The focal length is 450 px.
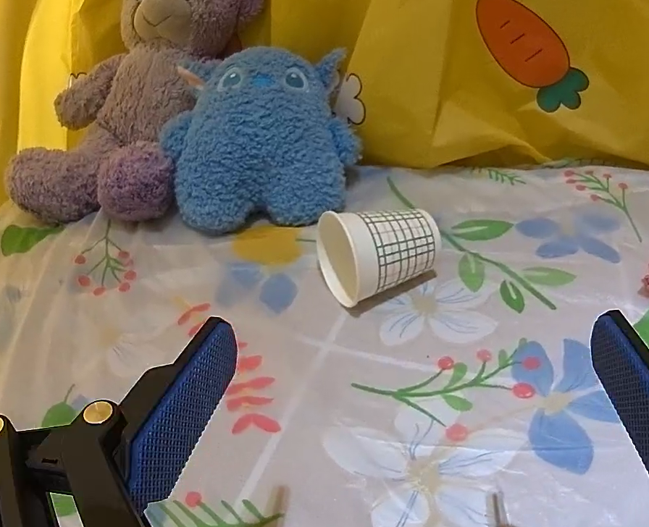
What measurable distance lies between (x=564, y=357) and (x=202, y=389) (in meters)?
0.25

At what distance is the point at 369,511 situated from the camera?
199 mm

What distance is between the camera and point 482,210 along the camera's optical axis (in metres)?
0.40

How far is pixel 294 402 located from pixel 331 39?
380 mm

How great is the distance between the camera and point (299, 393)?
0.27m

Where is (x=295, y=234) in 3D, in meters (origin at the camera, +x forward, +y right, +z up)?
(0.399, -0.026, 0.026)

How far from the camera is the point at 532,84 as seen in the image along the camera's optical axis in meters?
0.43

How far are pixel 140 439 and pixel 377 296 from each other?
0.882 feet

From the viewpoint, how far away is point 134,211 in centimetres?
40.2

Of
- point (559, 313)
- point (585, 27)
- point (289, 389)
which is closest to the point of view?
point (289, 389)

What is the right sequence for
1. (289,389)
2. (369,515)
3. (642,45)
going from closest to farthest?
(369,515)
(289,389)
(642,45)

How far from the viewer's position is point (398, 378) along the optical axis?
0.881 feet

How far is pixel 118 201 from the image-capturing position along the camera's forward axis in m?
0.39

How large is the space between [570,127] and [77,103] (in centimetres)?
62.1

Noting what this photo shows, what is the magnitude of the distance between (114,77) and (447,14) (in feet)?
1.36

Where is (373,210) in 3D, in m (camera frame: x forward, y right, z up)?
(0.421, 0.047, 0.051)

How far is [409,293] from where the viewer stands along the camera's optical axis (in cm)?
33.3

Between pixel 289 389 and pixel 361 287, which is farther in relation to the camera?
pixel 361 287

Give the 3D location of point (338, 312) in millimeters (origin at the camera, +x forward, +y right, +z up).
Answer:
(322, 10, -36)

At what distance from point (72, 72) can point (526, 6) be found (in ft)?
2.07

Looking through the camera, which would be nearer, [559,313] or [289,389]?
[289,389]

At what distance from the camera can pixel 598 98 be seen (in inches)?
15.81

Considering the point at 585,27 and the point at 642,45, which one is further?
the point at 585,27
